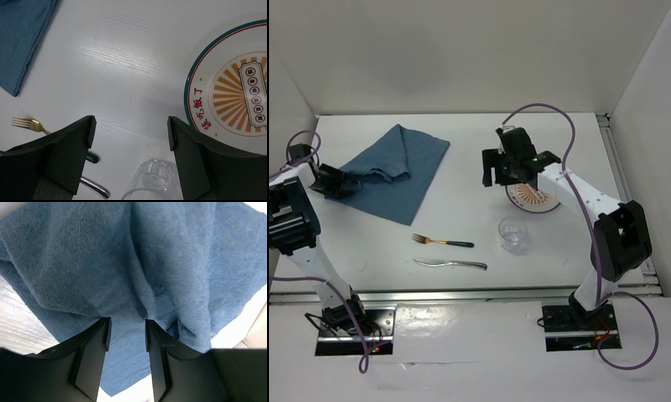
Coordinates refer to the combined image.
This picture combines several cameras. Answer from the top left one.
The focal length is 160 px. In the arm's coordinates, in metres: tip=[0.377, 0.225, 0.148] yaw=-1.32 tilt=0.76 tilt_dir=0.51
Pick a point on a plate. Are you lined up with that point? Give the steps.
Plate: pixel (233, 95)
Going straight down, the gripper lands at: (152, 99)
Offset right in the image ≈ 0.123 m
Offset up in the image ≈ 0.011 m
Image right, in the arm's axes = (cos(yaw), sin(yaw)) = (cos(-1.32), sin(-1.32)) = (0.248, -0.969)
Image up, in the arm's axes = (-sin(yaw), cos(yaw)) = (0.969, 0.248)
Move = offset right × image right + offset up × image up = 0.123 × (0.248, -0.969) + 0.011 × (0.969, 0.248) = (0.041, -0.116) m
Goal = tip + move = (0.377, 0.225) + (0.041, -0.116) = (0.418, 0.109) m
Distance to move = √(0.041² + (-0.116)²) = 0.123 m
Lined up (within 0.02 m)? 0.123 ≥ 0.02, so no
